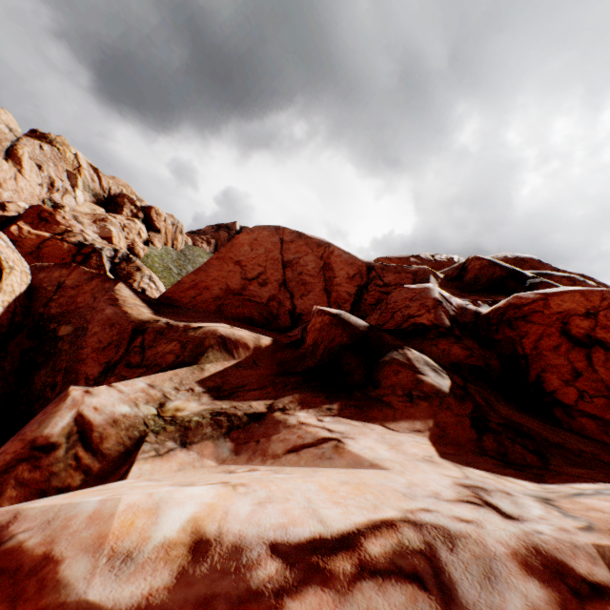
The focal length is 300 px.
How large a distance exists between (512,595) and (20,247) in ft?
91.1

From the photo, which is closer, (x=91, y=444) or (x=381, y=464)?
(x=381, y=464)

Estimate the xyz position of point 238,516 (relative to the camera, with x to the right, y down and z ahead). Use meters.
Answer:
(-0.70, 2.22, 3.21)

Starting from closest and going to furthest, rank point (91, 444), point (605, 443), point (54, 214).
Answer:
point (91, 444)
point (605, 443)
point (54, 214)

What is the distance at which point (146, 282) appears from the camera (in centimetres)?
2455

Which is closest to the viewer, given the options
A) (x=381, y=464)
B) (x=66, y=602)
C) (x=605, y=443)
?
(x=66, y=602)

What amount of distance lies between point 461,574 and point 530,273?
26.7 m

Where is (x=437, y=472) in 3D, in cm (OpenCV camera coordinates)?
(240, 302, 550)

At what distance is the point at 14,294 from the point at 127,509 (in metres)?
18.5

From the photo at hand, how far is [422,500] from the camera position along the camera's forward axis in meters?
4.11

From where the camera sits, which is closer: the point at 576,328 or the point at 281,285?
the point at 576,328

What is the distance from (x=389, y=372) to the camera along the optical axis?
10.6 metres

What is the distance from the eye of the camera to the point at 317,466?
616cm

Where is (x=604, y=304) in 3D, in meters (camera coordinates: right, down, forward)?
(10.89, -0.02, 11.08)

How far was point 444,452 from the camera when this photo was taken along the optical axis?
268 inches

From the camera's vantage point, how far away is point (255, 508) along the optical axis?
3369 millimetres

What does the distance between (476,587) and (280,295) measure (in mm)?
21810

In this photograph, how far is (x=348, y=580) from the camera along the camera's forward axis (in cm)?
257

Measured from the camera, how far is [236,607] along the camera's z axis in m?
2.26

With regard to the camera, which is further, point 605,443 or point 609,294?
point 609,294

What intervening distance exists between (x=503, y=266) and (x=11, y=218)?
36.3m

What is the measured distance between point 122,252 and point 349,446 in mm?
25079

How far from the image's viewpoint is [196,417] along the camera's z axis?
27.3ft
